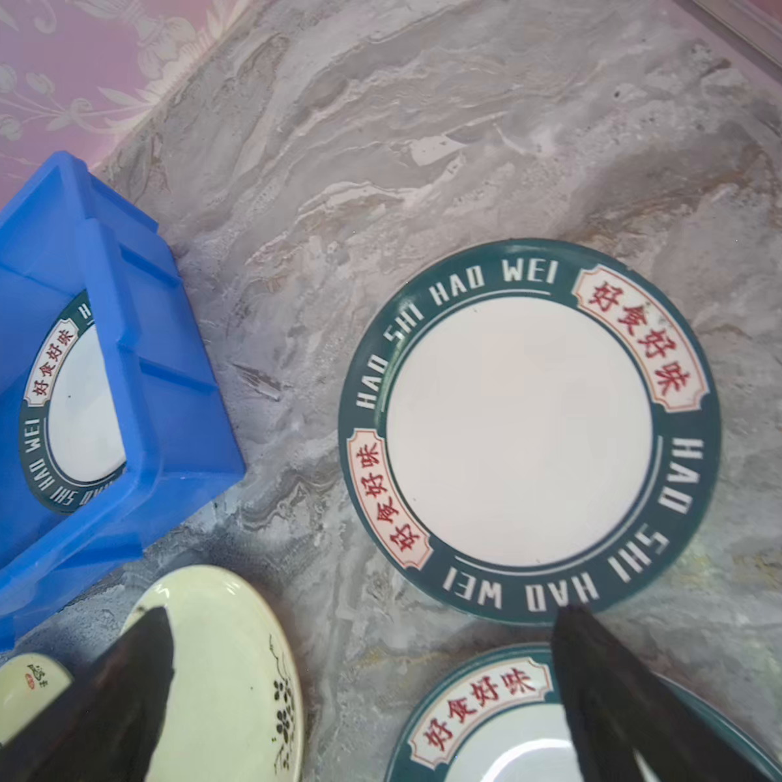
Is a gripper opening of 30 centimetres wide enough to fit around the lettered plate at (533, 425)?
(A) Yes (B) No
A

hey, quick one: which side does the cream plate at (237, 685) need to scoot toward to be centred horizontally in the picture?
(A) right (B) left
A

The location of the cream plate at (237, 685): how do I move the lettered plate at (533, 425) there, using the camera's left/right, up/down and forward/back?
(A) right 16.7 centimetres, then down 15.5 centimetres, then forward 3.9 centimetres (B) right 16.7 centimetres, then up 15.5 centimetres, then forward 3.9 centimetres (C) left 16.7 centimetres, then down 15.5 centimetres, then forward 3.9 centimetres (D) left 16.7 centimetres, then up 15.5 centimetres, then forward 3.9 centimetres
C

